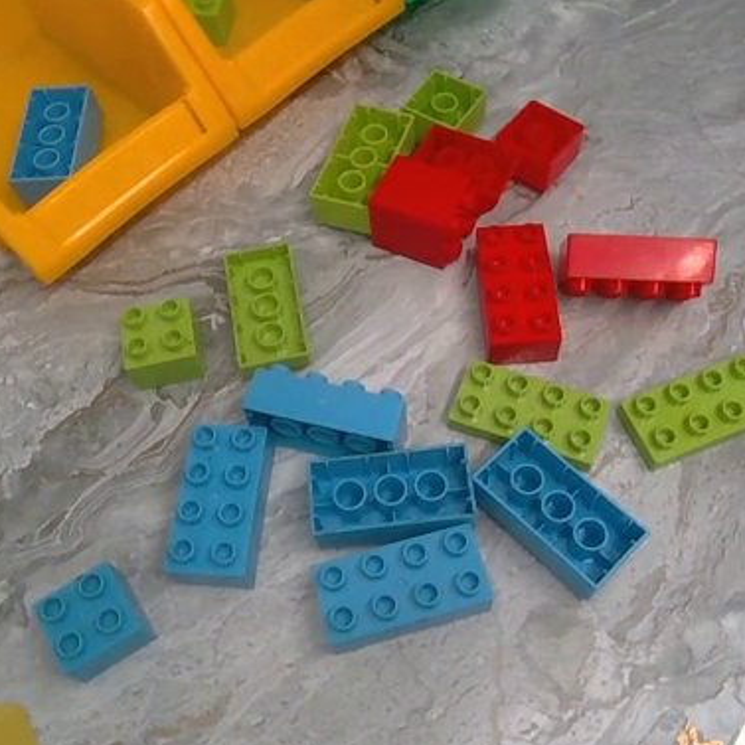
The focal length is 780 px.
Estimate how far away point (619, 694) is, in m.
0.291
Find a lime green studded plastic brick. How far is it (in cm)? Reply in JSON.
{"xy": [726, 398], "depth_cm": 32.9}
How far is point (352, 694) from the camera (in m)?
0.294
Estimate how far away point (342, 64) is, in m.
0.433
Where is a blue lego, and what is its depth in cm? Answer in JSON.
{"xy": [542, 500], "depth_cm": 29.9}
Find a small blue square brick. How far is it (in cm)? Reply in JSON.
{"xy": [93, 623], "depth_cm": 28.6}
